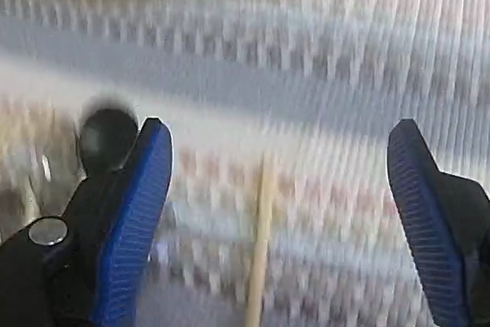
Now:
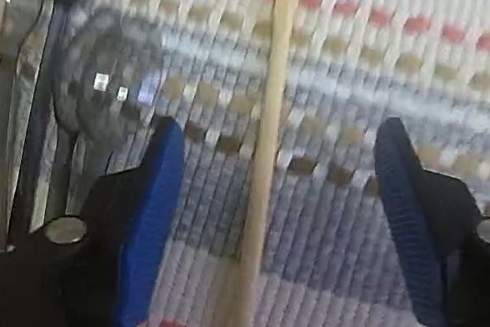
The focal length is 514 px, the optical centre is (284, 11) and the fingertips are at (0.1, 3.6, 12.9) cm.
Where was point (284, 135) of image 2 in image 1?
[268, 281]
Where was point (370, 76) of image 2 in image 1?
[330, 241]
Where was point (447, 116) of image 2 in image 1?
[387, 267]
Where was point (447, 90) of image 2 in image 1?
[386, 249]
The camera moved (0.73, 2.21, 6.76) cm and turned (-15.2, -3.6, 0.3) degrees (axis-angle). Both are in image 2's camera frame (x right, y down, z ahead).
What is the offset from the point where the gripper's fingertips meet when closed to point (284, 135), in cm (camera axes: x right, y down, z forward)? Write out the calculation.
Same point in image 1: (268, 281)
Lens distortion: too large to triangulate
Depth ≈ 17.0 cm
Right of the camera = (x - centre x) · depth / focal length = (284 - 284) · 17.0 / 514 = 0.0 cm
Down from the camera = (y - centre y) · depth / focal length = (135 - 11) · 17.0 / 514 = 4.1 cm
Offset = (right, down, depth) - fingertips = (0.0, 4.1, 17.0) - (0.1, 3.6, 12.9) = (-0.1, 0.5, 4.1) cm
Would closing now pinch that exact spot? no
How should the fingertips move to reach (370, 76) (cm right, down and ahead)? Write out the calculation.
Same point in image 1: (330, 241)
Lens distortion: too large to triangulate
Depth ≈ 17.2 cm
Right of the camera = (x - centre x) · depth / focal length = (370 - 284) · 17.2 / 514 = 2.9 cm
Down from the camera = (y - centre y) · depth / focal length = (76 - 11) · 17.2 / 514 = 2.2 cm
Offset = (right, down, depth) - fingertips = (2.9, 2.2, 17.2) - (0.1, 3.6, 12.9) = (2.8, -1.4, 4.3) cm
Would closing now pinch that exact spot? no
